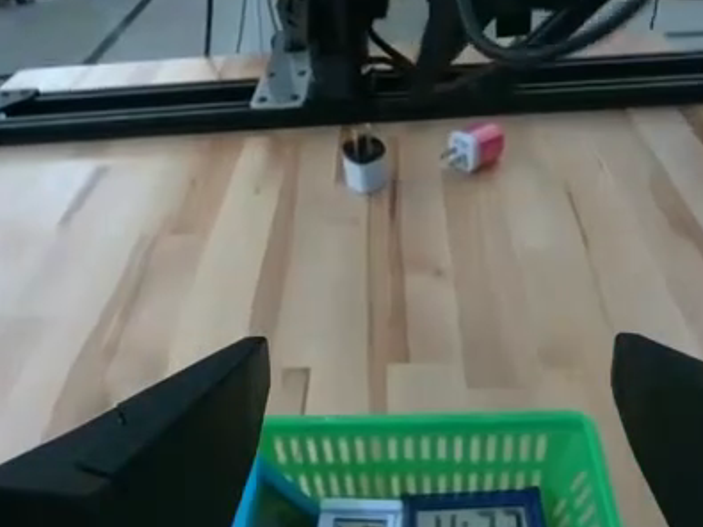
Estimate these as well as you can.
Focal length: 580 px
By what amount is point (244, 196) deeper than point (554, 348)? 143 millimeters.
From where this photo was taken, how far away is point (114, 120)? 555 millimeters.
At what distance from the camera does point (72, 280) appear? 416 millimeters.
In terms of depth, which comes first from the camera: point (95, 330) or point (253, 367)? Point (253, 367).
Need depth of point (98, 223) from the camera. 464 millimeters.
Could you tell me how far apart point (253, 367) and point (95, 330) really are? 314 millimeters.
